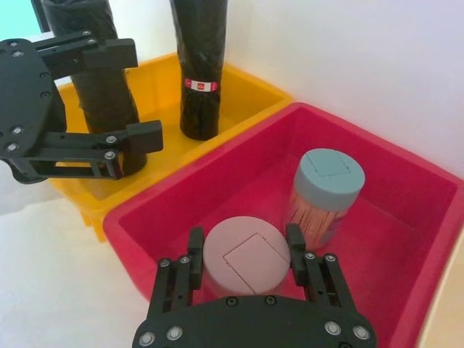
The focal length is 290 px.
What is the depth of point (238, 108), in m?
0.358
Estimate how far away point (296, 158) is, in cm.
32.7
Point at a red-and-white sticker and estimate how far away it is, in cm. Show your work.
Position in the image: (199, 86)
Edges: (185, 83), (218, 88)
Size in the image = sqrt((218 - 185)**2 + (88 - 83)**2) = 33 px
Real size ~ 3.4 cm
Distance = focal length * real size / size in the image = 290 * 3.4 / 33 = 29.9 cm
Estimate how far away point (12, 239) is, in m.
0.239
